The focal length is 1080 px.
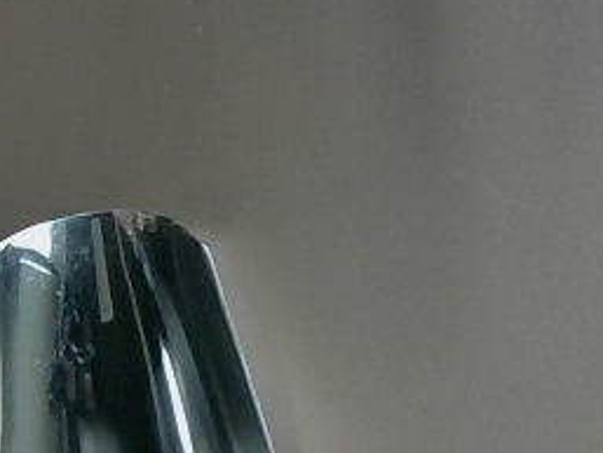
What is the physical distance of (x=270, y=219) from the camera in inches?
12.32

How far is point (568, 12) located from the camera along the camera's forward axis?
306mm

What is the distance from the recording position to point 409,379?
31.1 centimetres

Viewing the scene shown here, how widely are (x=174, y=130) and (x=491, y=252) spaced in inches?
3.83

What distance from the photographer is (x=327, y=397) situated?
0.31 m

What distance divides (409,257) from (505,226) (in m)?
0.03

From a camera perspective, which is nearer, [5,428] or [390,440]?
[5,428]

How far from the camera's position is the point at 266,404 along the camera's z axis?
1.035ft

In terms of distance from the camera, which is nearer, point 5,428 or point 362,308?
point 5,428

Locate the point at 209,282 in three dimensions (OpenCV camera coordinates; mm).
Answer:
(-25, 15, 296)

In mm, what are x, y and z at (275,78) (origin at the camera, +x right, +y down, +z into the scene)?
(-7, -42, 312)

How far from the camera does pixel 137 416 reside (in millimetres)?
292

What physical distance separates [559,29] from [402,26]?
0.146 feet

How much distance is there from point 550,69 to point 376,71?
49 mm

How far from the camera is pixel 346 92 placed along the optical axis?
12.22 inches

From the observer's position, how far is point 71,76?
1.035 feet

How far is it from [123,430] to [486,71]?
14.2 cm

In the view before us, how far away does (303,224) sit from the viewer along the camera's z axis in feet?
1.02

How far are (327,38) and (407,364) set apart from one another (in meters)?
0.10

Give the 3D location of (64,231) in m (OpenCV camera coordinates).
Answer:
(-0.065, 0.001, 0.303)
